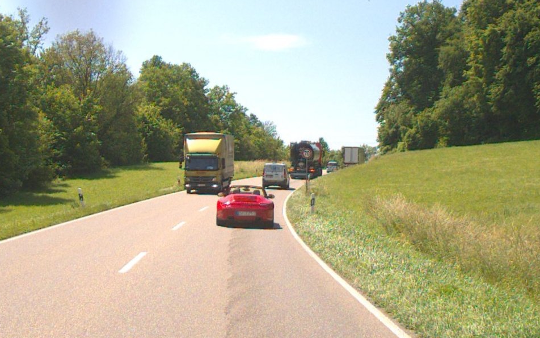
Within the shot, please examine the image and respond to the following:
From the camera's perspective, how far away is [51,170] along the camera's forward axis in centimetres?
7864

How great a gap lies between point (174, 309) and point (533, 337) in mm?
4259

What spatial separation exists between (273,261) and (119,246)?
432 centimetres

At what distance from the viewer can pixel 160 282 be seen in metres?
13.8

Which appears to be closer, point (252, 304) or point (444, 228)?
point (252, 304)

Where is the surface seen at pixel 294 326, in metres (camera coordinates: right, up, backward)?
(0.26, -1.61, -9.86)

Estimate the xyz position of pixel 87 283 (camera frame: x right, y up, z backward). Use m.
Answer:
(-2.70, -1.61, -13.48)

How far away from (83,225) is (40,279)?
13.8 metres

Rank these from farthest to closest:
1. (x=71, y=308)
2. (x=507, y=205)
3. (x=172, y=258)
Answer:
1. (x=507, y=205)
2. (x=172, y=258)
3. (x=71, y=308)

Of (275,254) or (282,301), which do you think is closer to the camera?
(282,301)

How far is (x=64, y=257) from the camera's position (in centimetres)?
1770

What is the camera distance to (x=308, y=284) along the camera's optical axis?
551 inches

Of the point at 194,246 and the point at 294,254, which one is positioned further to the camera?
the point at 194,246

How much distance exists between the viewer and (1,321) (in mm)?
9773

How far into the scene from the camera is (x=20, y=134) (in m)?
69.3

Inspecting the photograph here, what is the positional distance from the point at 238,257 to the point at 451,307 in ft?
28.3

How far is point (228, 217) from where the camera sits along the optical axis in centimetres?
2794

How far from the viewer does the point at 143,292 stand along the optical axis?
12.5 m

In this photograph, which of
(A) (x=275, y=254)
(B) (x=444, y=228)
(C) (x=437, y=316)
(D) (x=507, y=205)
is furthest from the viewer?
(D) (x=507, y=205)

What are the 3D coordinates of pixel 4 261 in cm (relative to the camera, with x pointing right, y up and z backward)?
(-486, -161, -1661)

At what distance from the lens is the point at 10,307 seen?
10.9m

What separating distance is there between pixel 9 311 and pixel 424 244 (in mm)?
15519

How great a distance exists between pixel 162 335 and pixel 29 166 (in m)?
62.9
